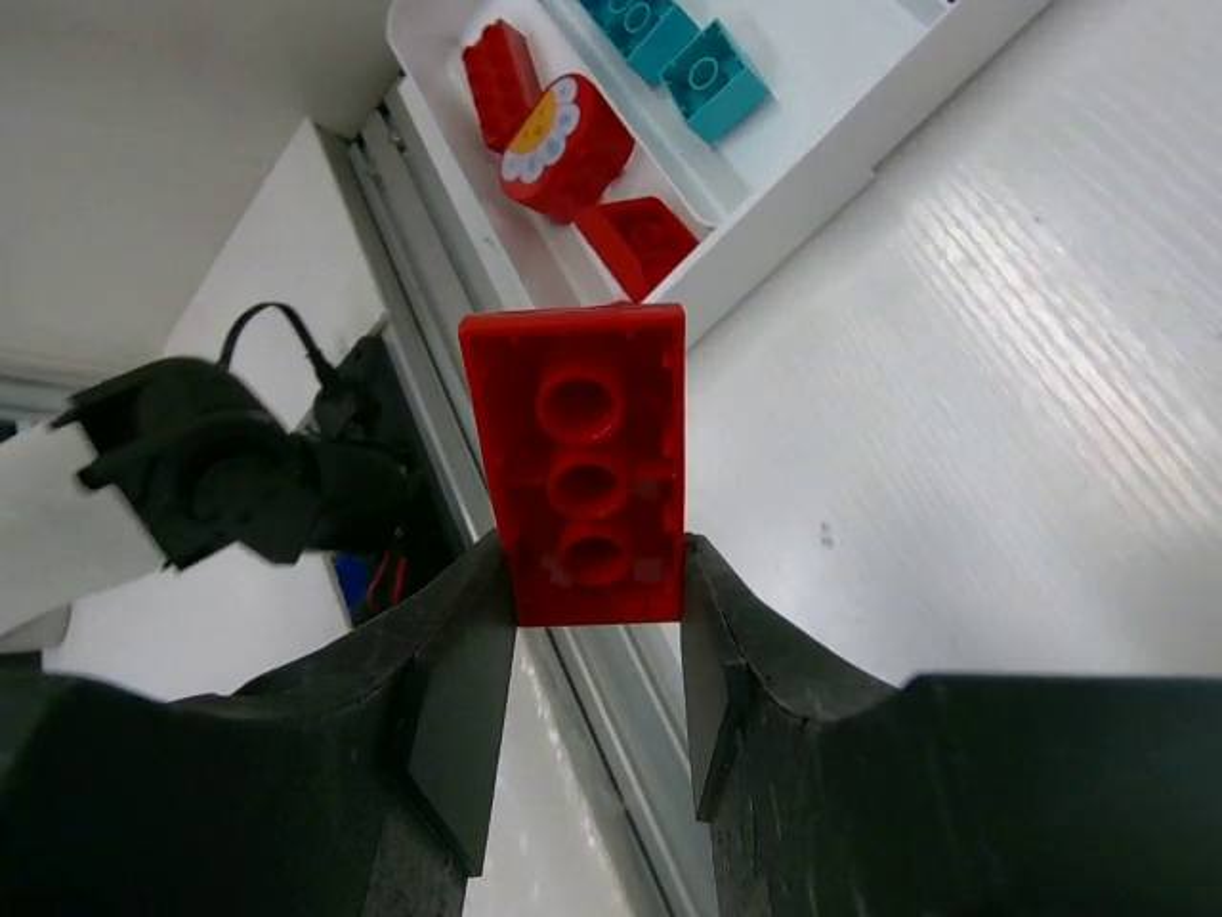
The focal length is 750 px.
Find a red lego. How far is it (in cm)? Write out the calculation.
Position in the image: (575, 386)
Opposite edges: (486, 472), (682, 460)
Apparent size = √((682 - 486)² + (472 - 460)²) = 196 px
Real size ≈ 3.1 cm
Distance from the camera = focal length × real size / apparent size = 750 × 3.1 / 196 = 11.9 cm
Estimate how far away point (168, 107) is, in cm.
48.1
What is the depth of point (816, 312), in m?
0.28
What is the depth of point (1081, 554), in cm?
22.5
